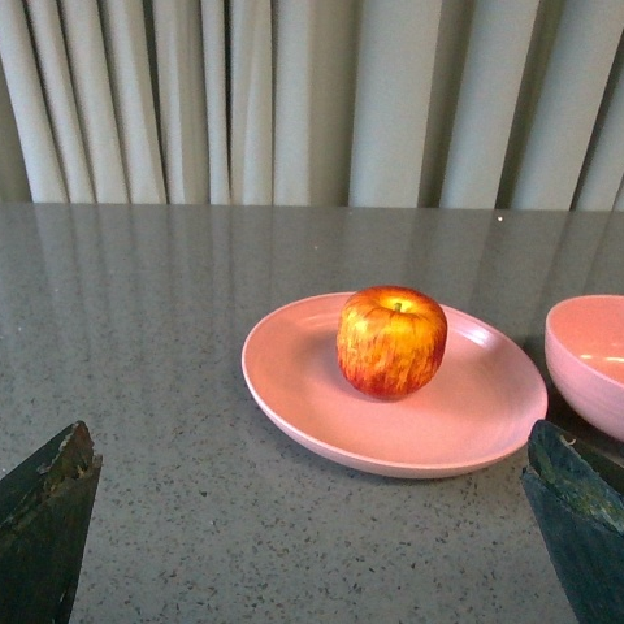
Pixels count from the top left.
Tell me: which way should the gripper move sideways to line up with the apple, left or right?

Right.

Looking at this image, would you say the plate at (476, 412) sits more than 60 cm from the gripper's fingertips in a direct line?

Nope.

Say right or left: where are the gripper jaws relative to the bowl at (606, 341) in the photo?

Left.

